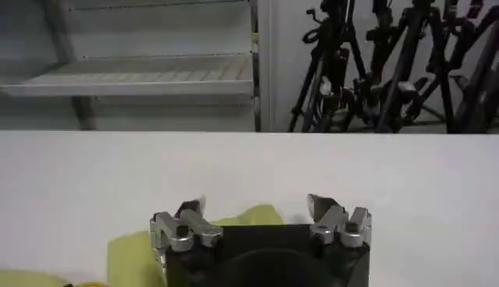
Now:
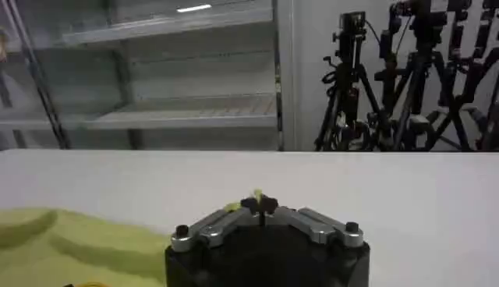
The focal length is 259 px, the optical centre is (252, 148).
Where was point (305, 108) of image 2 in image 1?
[281, 71]
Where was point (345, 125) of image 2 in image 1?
[331, 93]
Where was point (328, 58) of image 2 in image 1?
[312, 12]
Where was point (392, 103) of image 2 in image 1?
[380, 67]
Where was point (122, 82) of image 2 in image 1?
[55, 34]
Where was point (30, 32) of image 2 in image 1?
out of view
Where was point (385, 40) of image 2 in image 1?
out of view
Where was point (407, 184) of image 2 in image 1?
[447, 184]
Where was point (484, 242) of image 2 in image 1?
out of view
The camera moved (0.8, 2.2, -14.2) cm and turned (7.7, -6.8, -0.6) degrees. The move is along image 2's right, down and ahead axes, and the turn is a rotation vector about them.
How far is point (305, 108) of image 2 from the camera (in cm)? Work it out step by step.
Match in image 1: (281, 71)
Lens distortion: small
Without the rotation = (281, 71) rotated by (-7.7, 6.8, 0.6) degrees = (312, 107)
Shift in x = 312 − 305 = 7 px, too small to triangulate
Depth by eye ≈ 140.4 cm
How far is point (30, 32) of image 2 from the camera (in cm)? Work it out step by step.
Match in image 1: out of view, so can't triangulate
Depth by eye ≈ 96.9 cm
